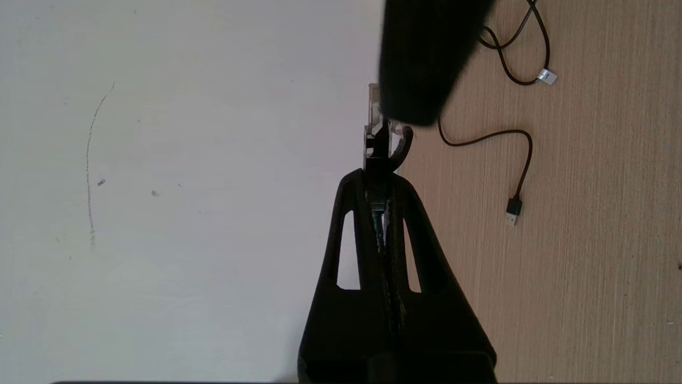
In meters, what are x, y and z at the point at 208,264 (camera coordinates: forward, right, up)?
(0.409, -0.154, -0.084)

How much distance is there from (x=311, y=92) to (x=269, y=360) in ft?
1.16

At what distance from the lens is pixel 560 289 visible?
34.2cm

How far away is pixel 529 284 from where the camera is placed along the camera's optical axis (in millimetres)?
367

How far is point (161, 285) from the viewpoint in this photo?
1.261ft

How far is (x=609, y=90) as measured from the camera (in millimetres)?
322

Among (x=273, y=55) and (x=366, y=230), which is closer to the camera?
(x=366, y=230)

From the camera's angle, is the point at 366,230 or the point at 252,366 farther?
the point at 252,366

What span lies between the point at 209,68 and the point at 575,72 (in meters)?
0.39

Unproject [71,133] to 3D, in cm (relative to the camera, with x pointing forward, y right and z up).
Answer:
(34.7, -26.3, 5.7)

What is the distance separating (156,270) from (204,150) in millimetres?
142

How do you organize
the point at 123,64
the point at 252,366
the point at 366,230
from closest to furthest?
1. the point at 366,230
2. the point at 123,64
3. the point at 252,366

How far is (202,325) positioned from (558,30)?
50.2 cm

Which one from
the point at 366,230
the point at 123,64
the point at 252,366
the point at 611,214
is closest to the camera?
the point at 366,230

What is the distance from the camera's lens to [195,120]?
1.325 feet

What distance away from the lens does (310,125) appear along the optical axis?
0.48 m

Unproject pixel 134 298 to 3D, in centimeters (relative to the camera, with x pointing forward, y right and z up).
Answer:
(37.2, -21.8, -11.2)

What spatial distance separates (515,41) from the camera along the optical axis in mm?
405

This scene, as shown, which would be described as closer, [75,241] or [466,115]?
[75,241]

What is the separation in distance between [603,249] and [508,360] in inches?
6.10

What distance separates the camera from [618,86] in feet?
1.04

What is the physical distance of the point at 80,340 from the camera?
1.143 ft

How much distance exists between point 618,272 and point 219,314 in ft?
1.34
